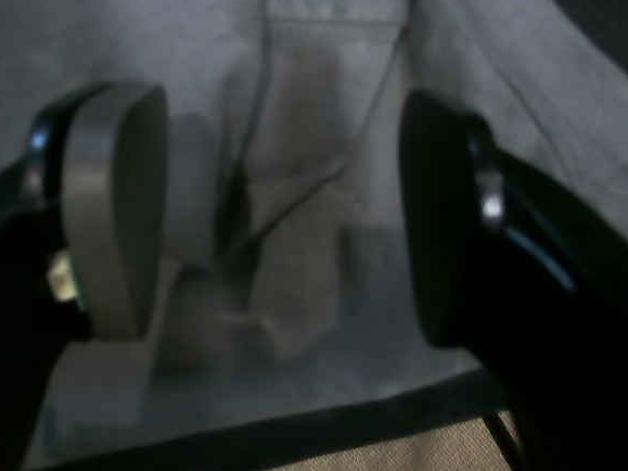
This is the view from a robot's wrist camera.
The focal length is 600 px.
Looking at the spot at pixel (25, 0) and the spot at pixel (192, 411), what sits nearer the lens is the spot at pixel (25, 0).
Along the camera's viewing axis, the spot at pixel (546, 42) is 15 cm out.
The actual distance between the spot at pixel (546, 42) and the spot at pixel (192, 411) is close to 13 cm.
